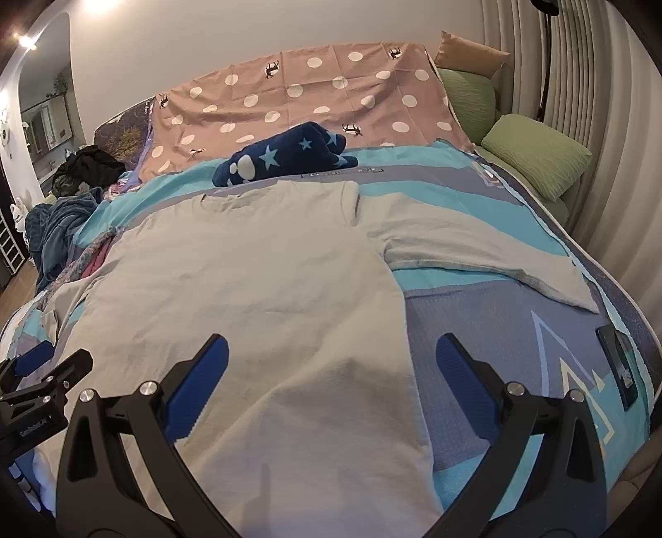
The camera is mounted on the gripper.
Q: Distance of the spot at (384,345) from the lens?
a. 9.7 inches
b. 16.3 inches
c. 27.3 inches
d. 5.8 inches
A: d
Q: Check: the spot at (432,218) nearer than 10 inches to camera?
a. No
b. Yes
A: a
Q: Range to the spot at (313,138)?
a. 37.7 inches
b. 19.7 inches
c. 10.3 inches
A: b
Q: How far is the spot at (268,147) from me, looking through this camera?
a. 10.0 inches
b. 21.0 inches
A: b
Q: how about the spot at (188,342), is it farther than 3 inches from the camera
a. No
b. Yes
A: b
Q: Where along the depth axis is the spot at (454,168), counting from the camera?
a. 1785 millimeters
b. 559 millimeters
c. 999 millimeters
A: b
